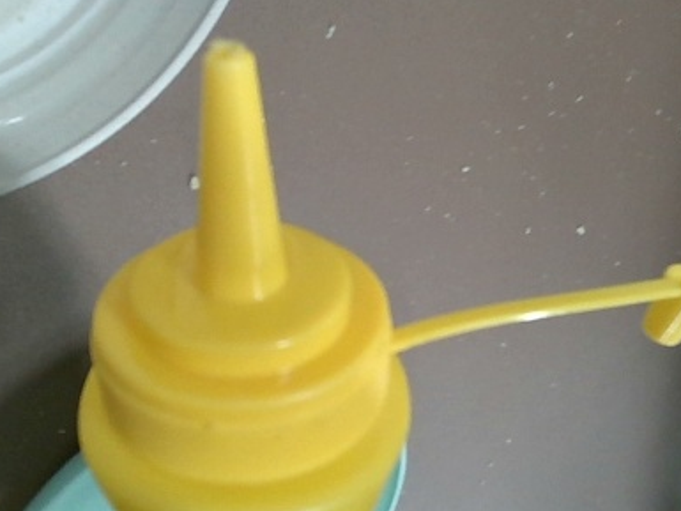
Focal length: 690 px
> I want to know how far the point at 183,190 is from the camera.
226 millimetres
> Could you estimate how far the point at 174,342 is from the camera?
88 millimetres
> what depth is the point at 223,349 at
88 millimetres
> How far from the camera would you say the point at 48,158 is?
170 millimetres
